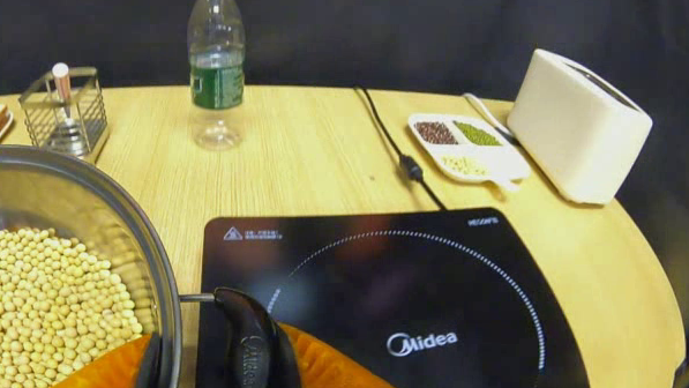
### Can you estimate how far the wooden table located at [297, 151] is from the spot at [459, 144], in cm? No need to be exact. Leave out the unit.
25

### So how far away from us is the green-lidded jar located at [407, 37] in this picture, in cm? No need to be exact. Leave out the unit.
Not in the image.

